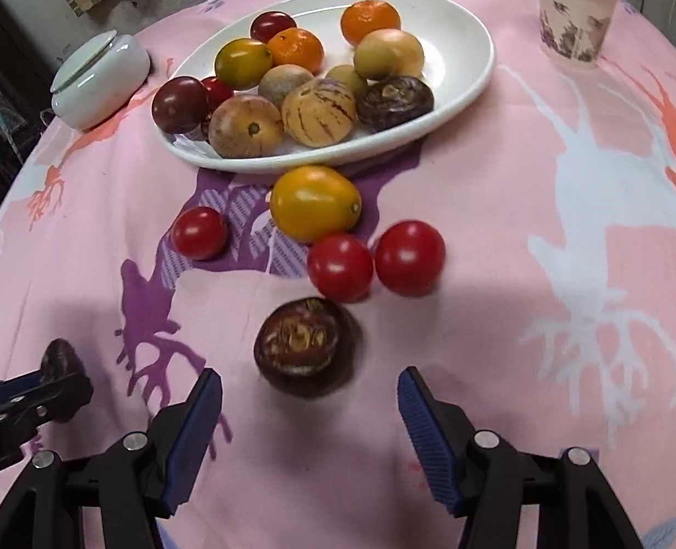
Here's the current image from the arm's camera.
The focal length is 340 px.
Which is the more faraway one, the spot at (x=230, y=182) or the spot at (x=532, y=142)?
spot at (x=230, y=182)
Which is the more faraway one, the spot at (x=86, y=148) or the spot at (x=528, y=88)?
spot at (x=86, y=148)
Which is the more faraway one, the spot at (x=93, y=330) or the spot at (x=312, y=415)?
spot at (x=93, y=330)
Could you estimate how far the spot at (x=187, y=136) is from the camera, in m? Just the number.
0.207
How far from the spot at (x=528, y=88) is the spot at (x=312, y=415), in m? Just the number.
0.245
